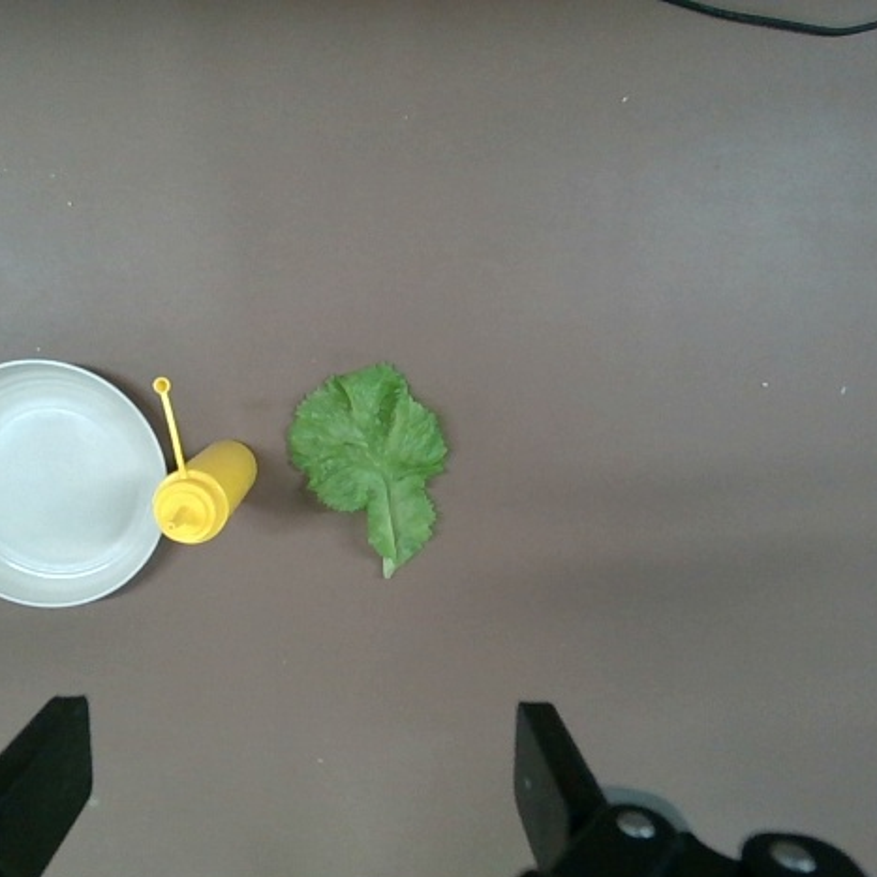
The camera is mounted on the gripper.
Operator: How far must the jaws travel forward to reach the level of the yellow squeeze bottle near (x=196, y=498)?
Robot: 27.7 centimetres.
Operator: Is the green lettuce leaf near (x=367, y=446) found on the right side of the jaws from the camera's view? True or false?
Robot: True.
Operator: The yellow squeeze bottle near (x=196, y=498) left of the gripper? True or false?
Robot: True.
Operator: If the gripper moves 30 centimetres in the direction it points, is it still short of the green lettuce leaf near (x=367, y=446), or not? True or false?
Robot: True.
